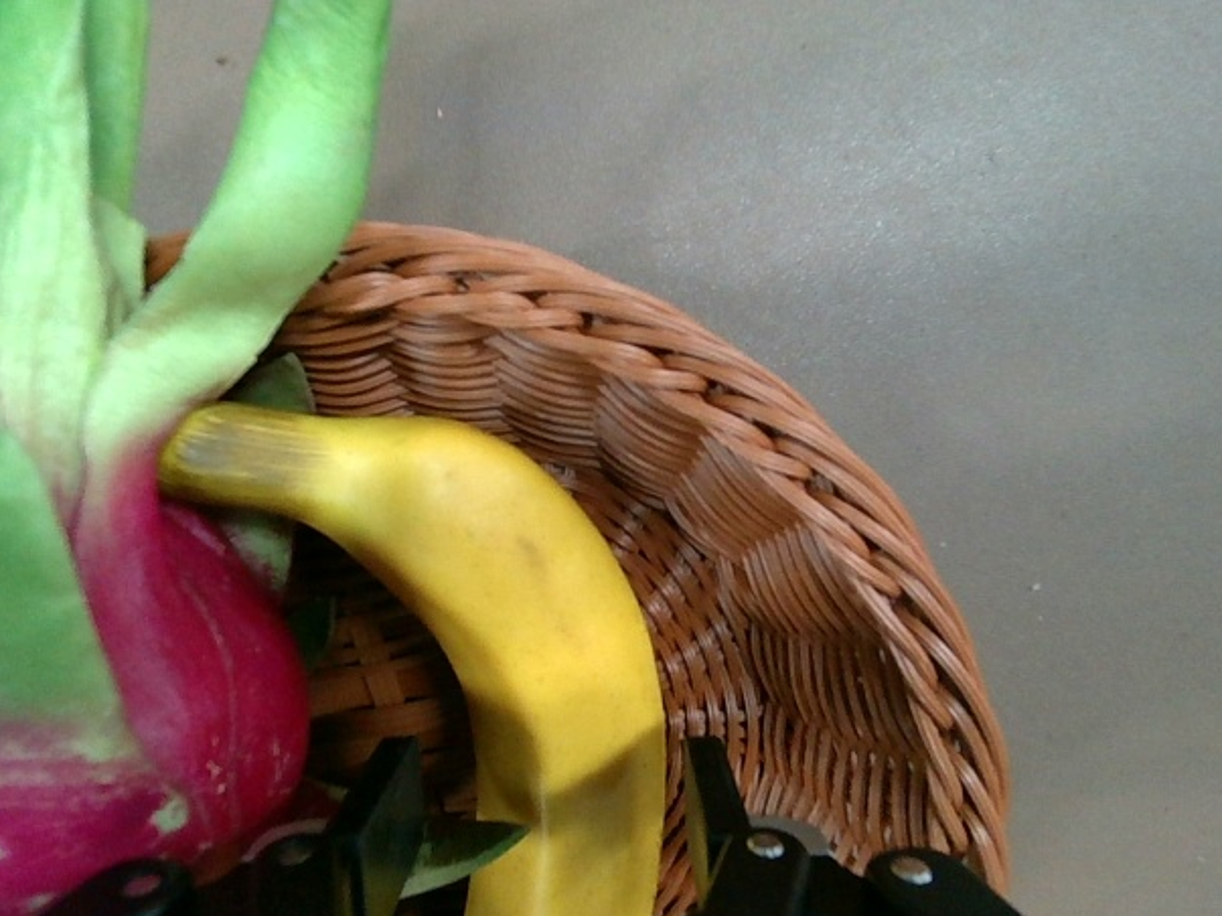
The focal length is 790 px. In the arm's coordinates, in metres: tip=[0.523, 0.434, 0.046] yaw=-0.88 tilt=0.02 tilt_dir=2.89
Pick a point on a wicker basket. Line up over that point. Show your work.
Wicker basket: pixel (811, 637)
Going straight down, the gripper lands at: (551, 775)
Offset right in the picture: about 0.057 m
Offset up in the picture: about 0.025 m
Picture right, in the arm's axes = (cos(yaw), sin(yaw)) = (cos(-0.88), sin(-0.88)) = (0.637, -0.771)
Picture up, in the arm's axes = (-sin(yaw), cos(yaw)) = (0.771, 0.637)
Move = offset right * picture right + offset up * picture up = 0.057 * (0.637, -0.771) + 0.025 * (0.771, 0.637) = (0.056, -0.028) m
New position = tip + move = (0.523, 0.434) + (0.056, -0.028) = (0.579, 0.406) m
Length of the move = sqrt(0.056^2 + (-0.028)^2) = 0.063 m
Lined up before the move (within 0.02 m)? 0.063 >= 0.02, so no
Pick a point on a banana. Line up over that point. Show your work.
Banana: pixel (442, 507)
Going straight down, the gripper lands at: (551, 775)
Offset right in the picture: about -0.016 m
Offset up in the picture: about 0.060 m
Picture right, in the arm's axes = (cos(yaw), sin(yaw)) = (cos(-0.88), sin(-0.88)) = (0.637, -0.771)
Picture up, in the arm's axes = (-sin(yaw), cos(yaw)) = (0.771, 0.637)
Move = offset right * picture right + offset up * picture up = -0.016 * (0.637, -0.771) + 0.060 * (0.771, 0.637) = (0.036, 0.051) m
New position = tip + move = (0.523, 0.434) + (0.036, 0.051) = (0.559, 0.485) m
Length of the move = sqrt(0.036^2 + 0.051^2) = 0.062 m
Lined up before the move (within 0.02 m)? 0.062 >= 0.02, so no
